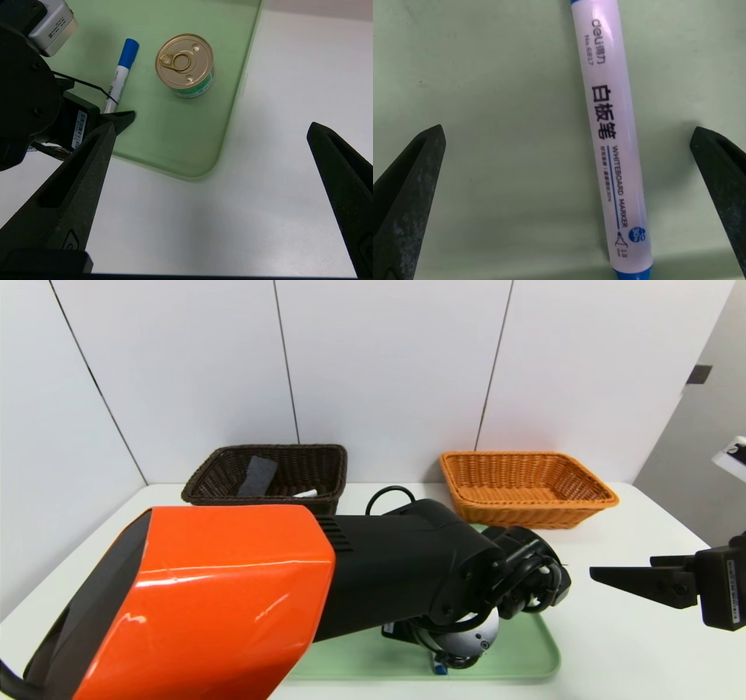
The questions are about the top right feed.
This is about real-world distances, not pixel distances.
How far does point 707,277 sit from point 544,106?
0.097 metres

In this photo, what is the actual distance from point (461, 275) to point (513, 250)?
28 millimetres

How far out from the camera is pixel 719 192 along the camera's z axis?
10.6 cm

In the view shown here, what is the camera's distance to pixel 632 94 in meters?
0.128

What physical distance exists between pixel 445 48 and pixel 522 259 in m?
0.094

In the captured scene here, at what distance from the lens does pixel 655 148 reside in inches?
5.22

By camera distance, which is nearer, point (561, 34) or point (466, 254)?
point (561, 34)

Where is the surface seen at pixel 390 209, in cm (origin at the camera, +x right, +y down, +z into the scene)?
(-4.2, 1.7, 7.9)

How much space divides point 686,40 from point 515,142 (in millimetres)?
75

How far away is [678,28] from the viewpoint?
12.3 centimetres

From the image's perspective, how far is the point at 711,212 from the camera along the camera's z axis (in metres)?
0.138

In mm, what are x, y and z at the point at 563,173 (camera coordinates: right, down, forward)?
(1, 14, 135)

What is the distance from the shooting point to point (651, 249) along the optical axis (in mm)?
142

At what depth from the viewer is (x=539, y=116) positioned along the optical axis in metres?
0.130

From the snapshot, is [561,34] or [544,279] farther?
[544,279]

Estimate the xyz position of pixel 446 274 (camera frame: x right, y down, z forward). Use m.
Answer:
(-0.052, 0.062, 0.146)

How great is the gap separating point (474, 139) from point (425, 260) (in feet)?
0.204

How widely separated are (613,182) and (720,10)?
72 millimetres

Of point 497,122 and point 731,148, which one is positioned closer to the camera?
point 731,148

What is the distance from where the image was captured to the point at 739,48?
12.4 cm

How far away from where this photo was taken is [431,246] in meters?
0.143
